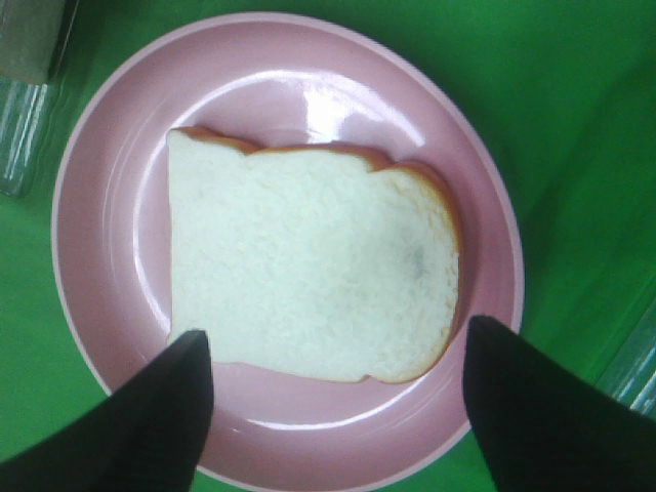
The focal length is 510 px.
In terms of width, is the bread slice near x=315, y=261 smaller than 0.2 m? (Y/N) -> Y.
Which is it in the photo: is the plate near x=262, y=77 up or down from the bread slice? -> up
